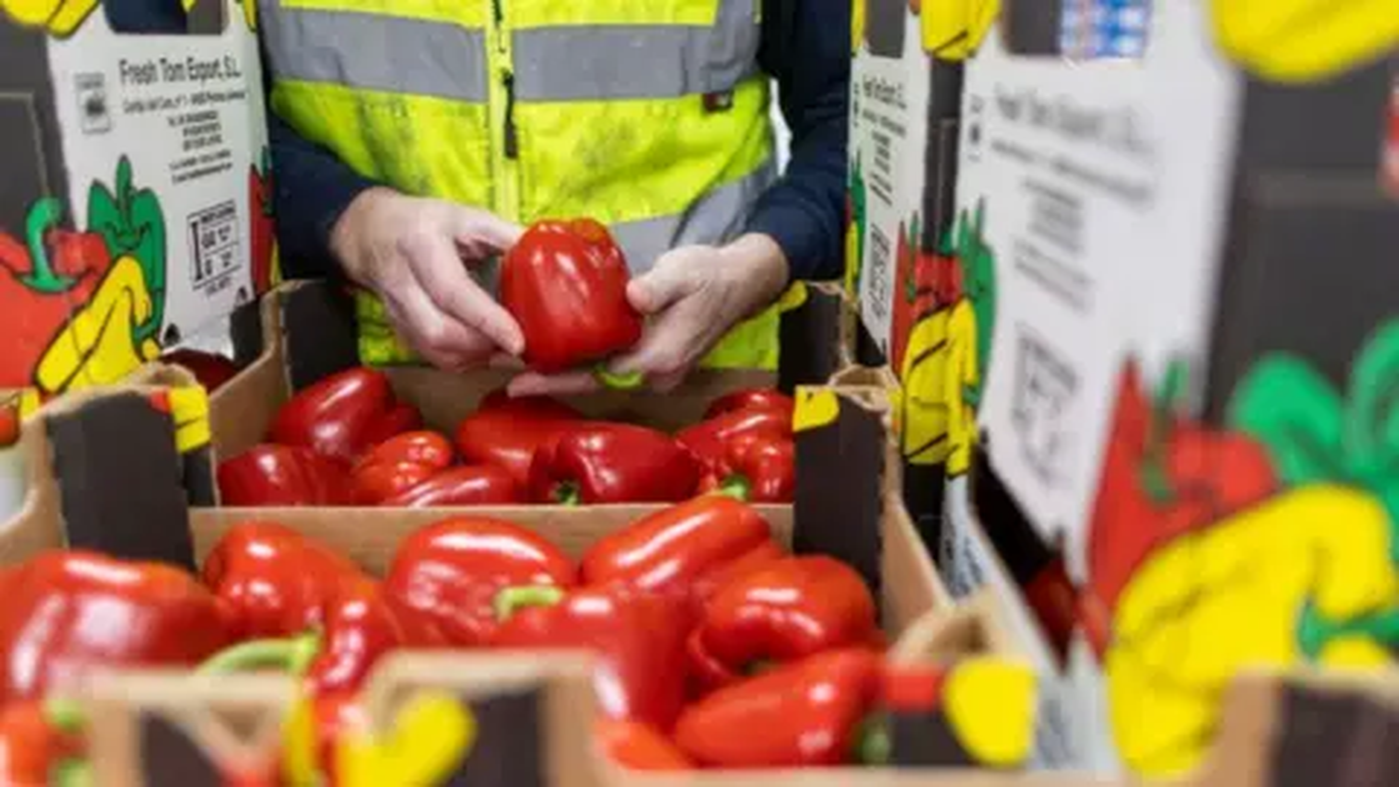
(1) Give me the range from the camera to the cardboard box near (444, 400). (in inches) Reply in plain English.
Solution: Close to 42.6 in.
